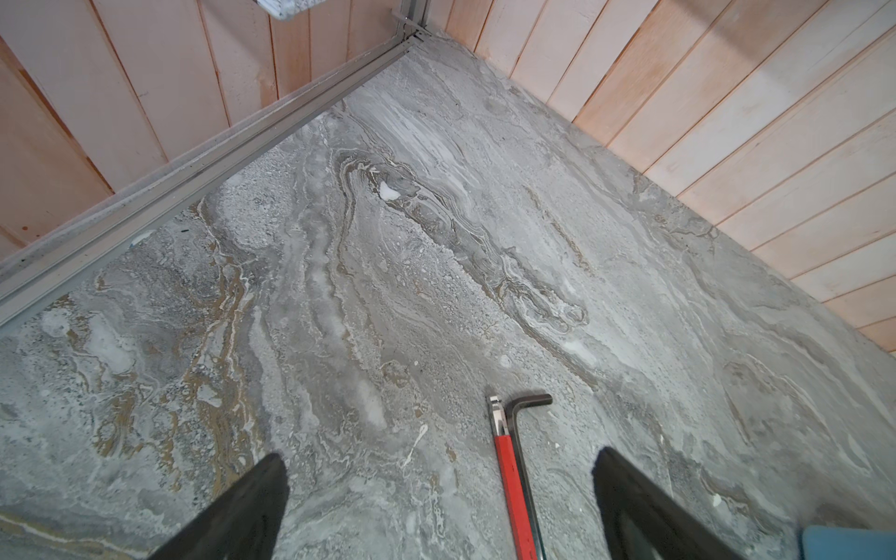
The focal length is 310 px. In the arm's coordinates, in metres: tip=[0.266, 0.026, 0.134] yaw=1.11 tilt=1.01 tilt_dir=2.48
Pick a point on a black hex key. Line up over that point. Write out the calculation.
Black hex key: pixel (526, 402)
Spot straight below the gripper: (375, 475)
Error right in the picture ≈ 0.113 m
Error up in the picture ≈ 0.046 m
Picture right, in the arm's axes = (cos(yaw), sin(yaw)) = (cos(1.11), sin(1.11)) = (0.445, 0.896)
Picture up, in the arm's axes = (-sin(yaw), cos(yaw)) = (-0.896, 0.445)
Move = error right * picture right + error up * picture up = 0.113 * (0.445, 0.896) + 0.046 * (-0.896, 0.445) = (0.009, 0.122) m
New position = tip + move = (0.266, 0.026) + (0.009, 0.122) = (0.275, 0.148) m
Distance to move = sqrt(0.009^2 + 0.122^2) = 0.122 m
Lined up before the move (within 0.02 m)? 0.122 >= 0.02, so no
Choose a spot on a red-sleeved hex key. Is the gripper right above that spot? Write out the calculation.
Red-sleeved hex key: pixel (509, 484)
Spot straight below the gripper: (375, 475)
Error right in the picture ≈ 0.091 m
Error up in the picture ≈ -0.005 m
Picture right, in the arm's axes = (cos(yaw), sin(yaw)) = (cos(1.11), sin(1.11)) = (0.445, 0.896)
Picture up, in the arm's axes = (-sin(yaw), cos(yaw)) = (-0.896, 0.445)
Move = error right * picture right + error up * picture up = 0.091 * (0.445, 0.896) + (-0.005) * (-0.896, 0.445) = (0.045, 0.079) m
New position = tip + move = (0.266, 0.026) + (0.045, 0.079) = (0.311, 0.105) m
Distance to move = sqrt(0.045^2 + 0.079^2) = 0.091 m
Lined up (within 0.02 m)? 0.091 >= 0.02, so no
